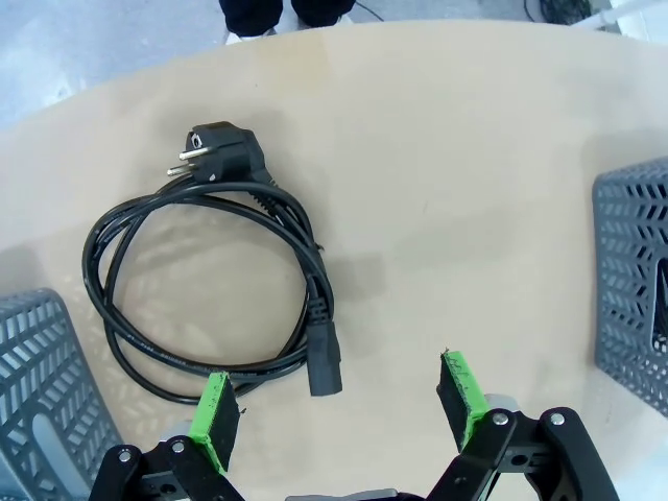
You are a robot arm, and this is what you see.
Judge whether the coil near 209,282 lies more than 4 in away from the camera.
yes
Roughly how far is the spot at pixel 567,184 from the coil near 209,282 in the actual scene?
Close to 28.7 cm.
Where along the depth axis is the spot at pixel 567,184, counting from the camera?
Roughly 26.9 cm.
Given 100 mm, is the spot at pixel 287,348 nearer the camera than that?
no
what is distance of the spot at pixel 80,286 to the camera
I'd say 22.1 cm.
